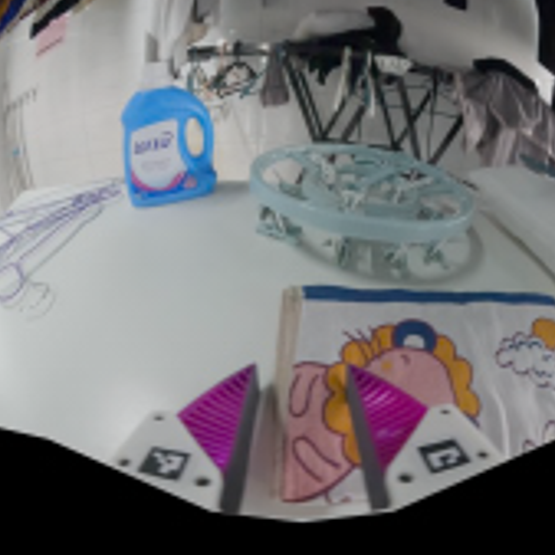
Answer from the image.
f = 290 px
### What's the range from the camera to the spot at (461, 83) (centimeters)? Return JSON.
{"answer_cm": 63.2}

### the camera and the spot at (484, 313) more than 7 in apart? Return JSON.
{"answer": true}

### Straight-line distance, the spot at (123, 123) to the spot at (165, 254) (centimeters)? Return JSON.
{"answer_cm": 22.8}

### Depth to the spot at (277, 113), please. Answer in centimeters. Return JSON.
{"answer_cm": 135.0}

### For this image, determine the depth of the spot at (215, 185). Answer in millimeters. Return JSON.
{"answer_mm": 466}

